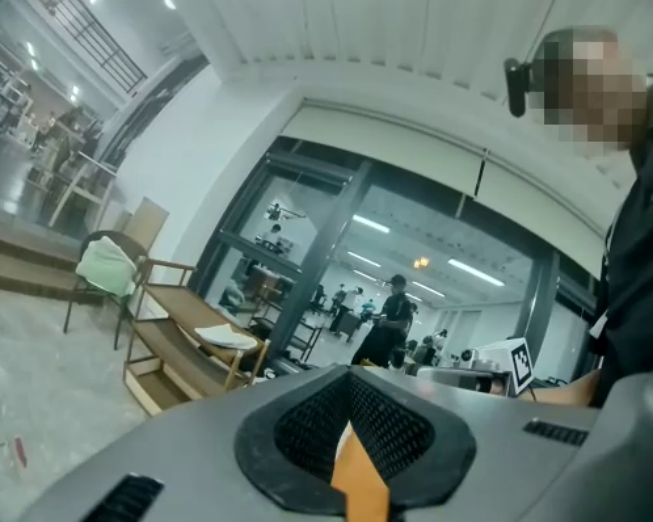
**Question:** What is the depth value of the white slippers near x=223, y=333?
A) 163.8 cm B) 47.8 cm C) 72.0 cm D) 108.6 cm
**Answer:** C) 72.0 cm

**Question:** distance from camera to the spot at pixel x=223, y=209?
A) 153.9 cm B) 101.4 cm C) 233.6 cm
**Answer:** A) 153.9 cm

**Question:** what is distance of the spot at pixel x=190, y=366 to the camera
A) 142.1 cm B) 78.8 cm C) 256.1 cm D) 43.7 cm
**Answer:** B) 78.8 cm

